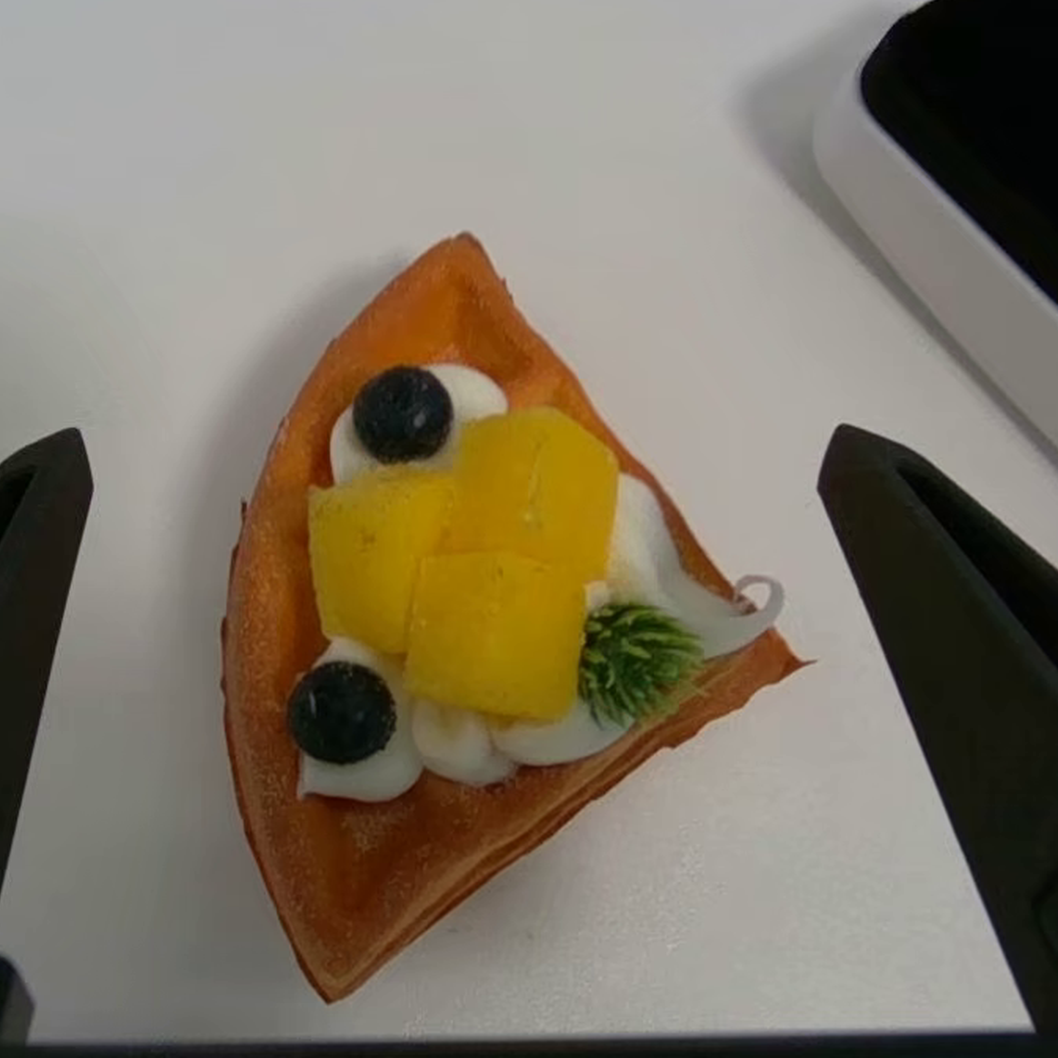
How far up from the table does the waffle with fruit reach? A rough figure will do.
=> 6 cm
